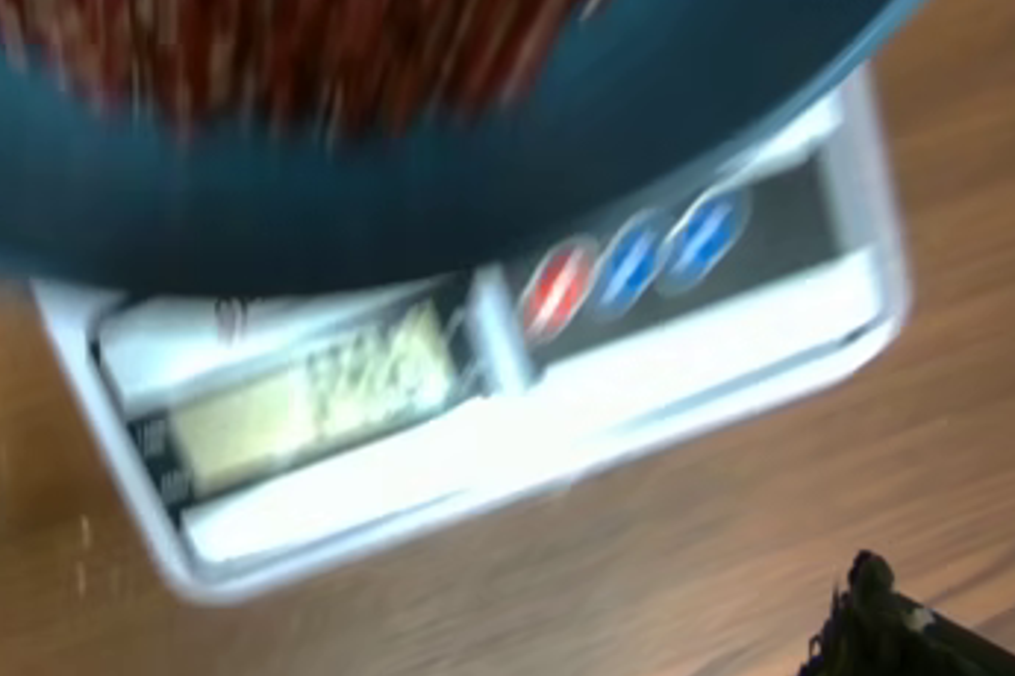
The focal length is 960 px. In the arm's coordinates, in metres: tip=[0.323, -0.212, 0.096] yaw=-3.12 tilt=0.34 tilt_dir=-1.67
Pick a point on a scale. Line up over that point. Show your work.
Scale: pixel (319, 424)
Spot straight below the gripper: (363, 419)
Error right in the picture ≈ -0.008 m
Error up in the picture ≈ -0.001 m
Picture right, in the arm's axes = (cos(yaw), sin(yaw)) = (cos(-3.12), sin(-3.12)) = (-1.000, -0.022)
Picture up, in the arm's axes = (-sin(yaw), cos(yaw)) = (0.022, -1.000)
Move = error right × picture right + error up × picture up = -0.008 × (-1.000, -0.022) + (-0.001) × (0.022, -1.000) = (0.008, 0.001) m
New position = tip + move = (0.323, -0.212) + (0.008, 0.001) = (0.331, -0.211) m
Distance to move = √(0.008² + 0.001²) = 0.008 m
Lined up before the move (within 0.02 m)? 0.008 < 0.02, so yes
